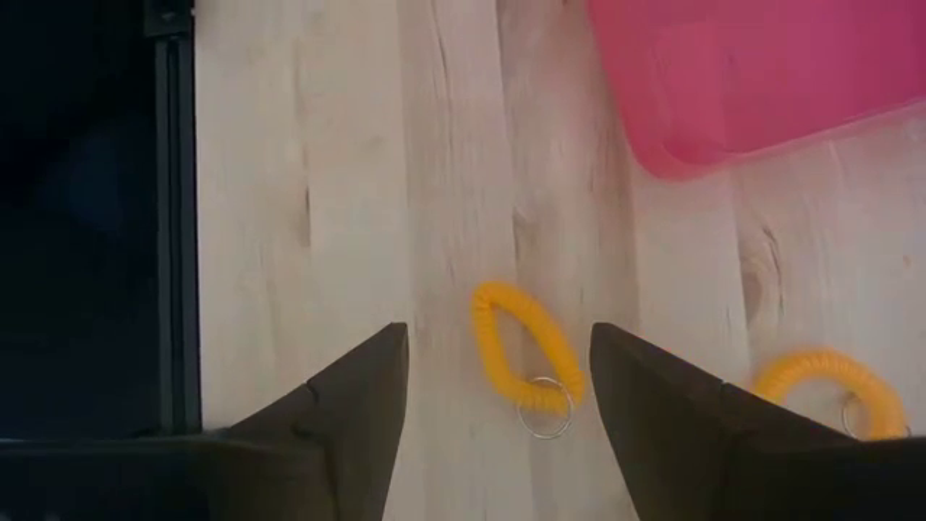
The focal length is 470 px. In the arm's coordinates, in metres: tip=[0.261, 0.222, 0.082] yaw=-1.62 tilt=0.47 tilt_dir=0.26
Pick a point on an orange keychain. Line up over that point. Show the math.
Orange keychain: pixel (524, 348)
Where the gripper would land: (515, 326)
Offset right in the image ≈ 0.003 m
Offset up in the image ≈ -0.009 m
Image right, in the arm's axes = (cos(yaw), sin(yaw)) = (cos(-1.62), sin(-1.62)) = (-0.049, -0.999)
Image up, in the arm's axes = (-sin(yaw), cos(yaw)) = (0.999, -0.049)
Move = offset right × image right + offset up × image up = 0.003 × (-0.049, -0.999) + (-0.009) × (0.999, -0.049) = (-0.009, -0.003) m
Target = tip + move = (0.261, 0.222) + (-0.009, -0.003) = (0.252, 0.219) m
Distance to move = √((-0.009)² + (-0.003)²) = 0.009 m
Lined up before moving (within 0.02 m)? 0.009 < 0.02, so yes
